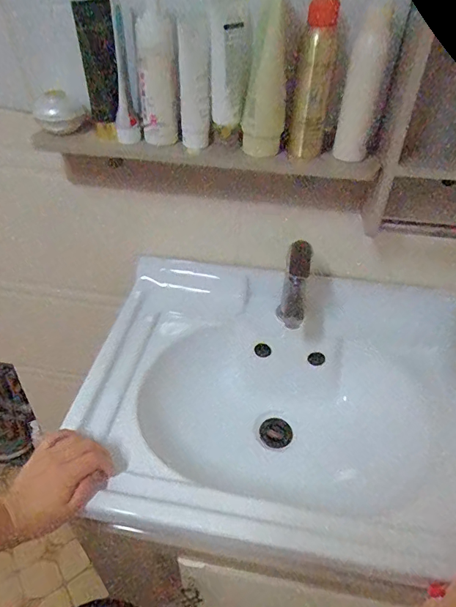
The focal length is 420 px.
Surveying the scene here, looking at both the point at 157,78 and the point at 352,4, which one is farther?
the point at 157,78

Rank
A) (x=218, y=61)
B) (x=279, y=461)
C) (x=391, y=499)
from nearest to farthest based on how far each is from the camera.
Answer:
1. (x=218, y=61)
2. (x=391, y=499)
3. (x=279, y=461)

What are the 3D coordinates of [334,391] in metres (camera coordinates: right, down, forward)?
(0.186, 0.154, 0.740)

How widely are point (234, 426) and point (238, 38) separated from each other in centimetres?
58.3

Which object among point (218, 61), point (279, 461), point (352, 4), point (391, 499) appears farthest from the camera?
point (279, 461)

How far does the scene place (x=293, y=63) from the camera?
0.51 meters

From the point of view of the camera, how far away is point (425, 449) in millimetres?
637

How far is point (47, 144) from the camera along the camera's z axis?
61.4 cm

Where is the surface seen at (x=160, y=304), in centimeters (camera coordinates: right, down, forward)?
(-12.1, 0.2, 75.2)

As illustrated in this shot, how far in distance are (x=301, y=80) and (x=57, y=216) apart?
17.11 inches

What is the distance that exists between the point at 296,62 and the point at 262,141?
10.1 centimetres

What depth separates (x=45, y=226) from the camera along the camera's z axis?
71.4cm

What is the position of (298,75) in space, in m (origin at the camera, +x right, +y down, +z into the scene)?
(0.086, -0.280, 0.523)

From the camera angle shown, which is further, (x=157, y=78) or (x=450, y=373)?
(x=450, y=373)

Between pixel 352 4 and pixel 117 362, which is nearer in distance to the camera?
pixel 352 4

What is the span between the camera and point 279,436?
74.4 cm

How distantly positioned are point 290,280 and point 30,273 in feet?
1.56

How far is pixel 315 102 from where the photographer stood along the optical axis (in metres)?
0.54

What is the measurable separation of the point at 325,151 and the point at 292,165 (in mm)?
48

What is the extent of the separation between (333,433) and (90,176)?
57.9 centimetres

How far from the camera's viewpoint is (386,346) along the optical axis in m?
0.71

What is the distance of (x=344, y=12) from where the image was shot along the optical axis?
48.0cm

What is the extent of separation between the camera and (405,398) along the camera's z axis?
682 mm
